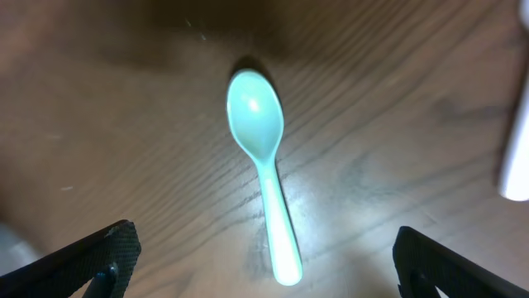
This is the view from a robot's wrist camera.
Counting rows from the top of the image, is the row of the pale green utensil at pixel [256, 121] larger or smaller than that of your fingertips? Smaller
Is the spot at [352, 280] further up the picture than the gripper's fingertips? No
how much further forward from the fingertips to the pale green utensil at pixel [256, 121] Around 0.081 m
